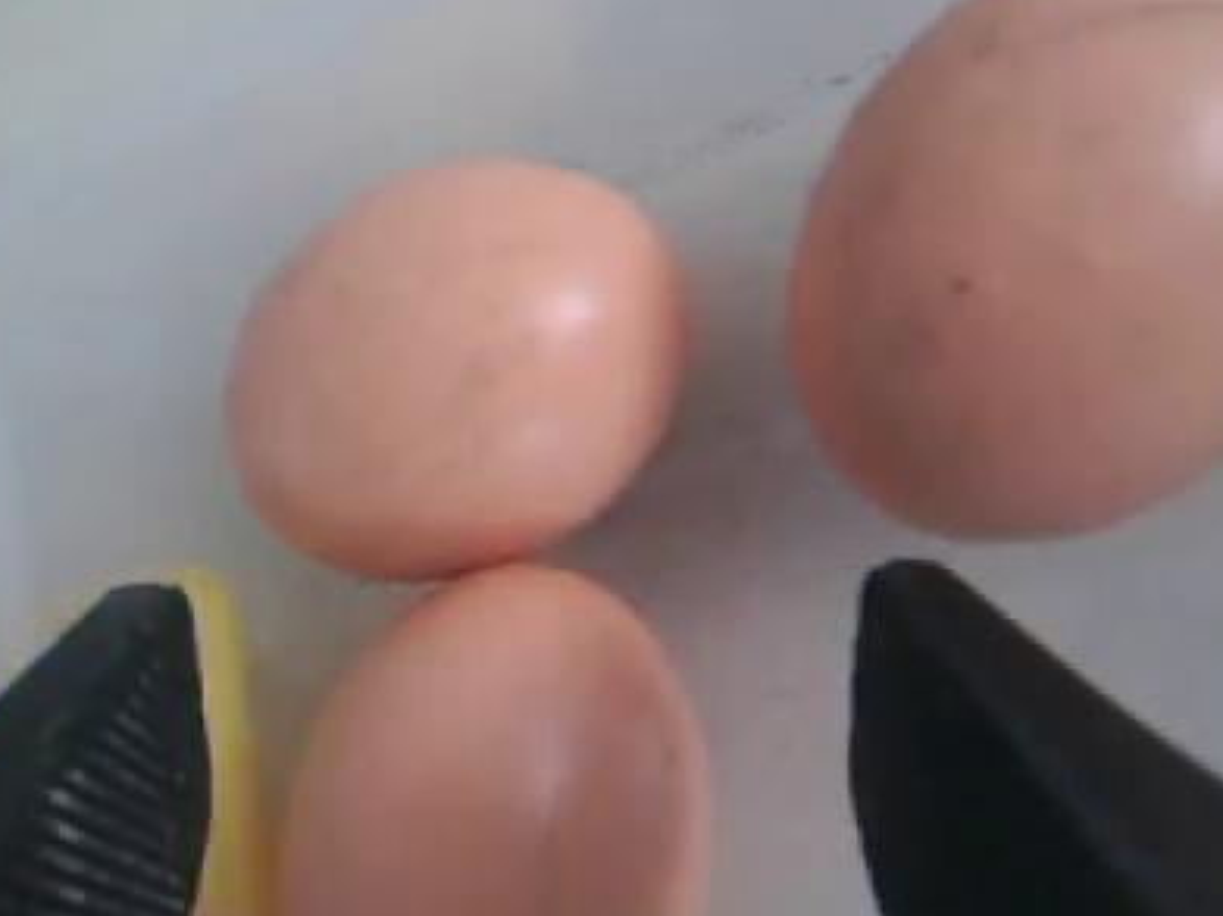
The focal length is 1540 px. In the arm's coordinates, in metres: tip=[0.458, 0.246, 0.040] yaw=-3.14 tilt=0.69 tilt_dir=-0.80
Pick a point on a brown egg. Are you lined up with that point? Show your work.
Brown egg: pixel (1077, 257)
Where the gripper would land, going straight down: (683, 648)
Error right in the image ≈ 0.039 m
Error up in the image ≈ 0.034 m
Image right, in the arm's axes = (cos(yaw), sin(yaw)) = (cos(-3.14), sin(-3.14)) = (-1.000, -0.002)
Image up, in the arm's axes = (-sin(yaw), cos(yaw)) = (0.002, -1.000)
Move = error right × image right + error up × image up = 0.039 × (-1.000, -0.002) + 0.034 × (0.002, -1.000) = (-0.039, -0.034) m
Target = tip + move = (0.458, 0.246) + (-0.039, -0.034) = (0.419, 0.212) m
Distance to move = √((-0.039)² + (-0.034)²) = 0.052 m
Lined up (within 0.02 m)? 0.052 ≥ 0.02, so no
